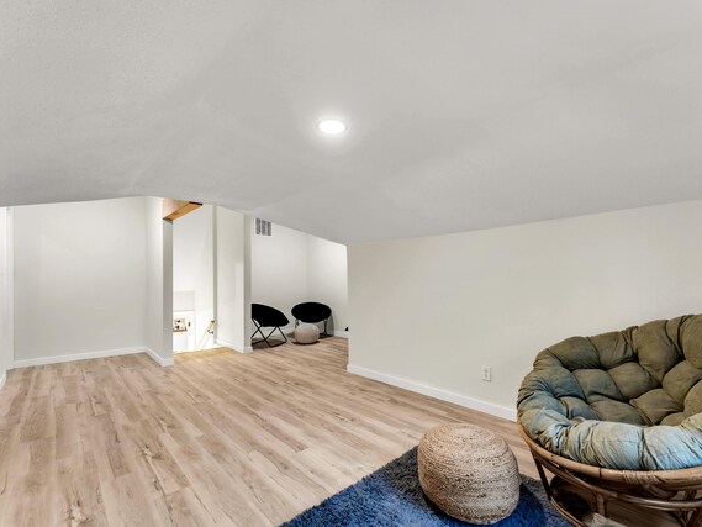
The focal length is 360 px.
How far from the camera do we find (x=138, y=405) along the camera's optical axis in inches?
129

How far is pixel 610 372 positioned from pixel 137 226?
6.06 m

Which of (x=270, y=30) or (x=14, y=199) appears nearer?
(x=270, y=30)

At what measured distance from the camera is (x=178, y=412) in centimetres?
308

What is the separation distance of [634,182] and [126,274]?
20.1 ft

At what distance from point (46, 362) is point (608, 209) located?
6.53 m

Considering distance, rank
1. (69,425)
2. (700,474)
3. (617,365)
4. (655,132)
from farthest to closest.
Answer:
(69,425), (617,365), (655,132), (700,474)

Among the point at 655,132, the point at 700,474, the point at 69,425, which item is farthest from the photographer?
the point at 69,425

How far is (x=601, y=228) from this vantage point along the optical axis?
231 cm

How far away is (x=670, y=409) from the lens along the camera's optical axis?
1674 millimetres

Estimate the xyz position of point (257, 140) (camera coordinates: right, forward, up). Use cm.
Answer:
(-51, 199, 67)

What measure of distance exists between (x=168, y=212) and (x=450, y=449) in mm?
4212

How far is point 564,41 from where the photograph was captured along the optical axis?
121 cm

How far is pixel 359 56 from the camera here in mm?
1355

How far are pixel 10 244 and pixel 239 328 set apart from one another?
3026 millimetres

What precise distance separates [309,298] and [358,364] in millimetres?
3577

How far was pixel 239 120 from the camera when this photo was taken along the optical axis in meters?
1.80

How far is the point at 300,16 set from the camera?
1.20m

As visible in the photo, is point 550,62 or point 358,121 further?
point 358,121

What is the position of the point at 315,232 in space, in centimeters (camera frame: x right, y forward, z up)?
(-38, 391, 33)

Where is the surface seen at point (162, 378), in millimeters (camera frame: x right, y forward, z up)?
(-2118, 4155, -1292)

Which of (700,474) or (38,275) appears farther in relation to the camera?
(38,275)

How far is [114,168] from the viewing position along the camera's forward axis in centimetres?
212
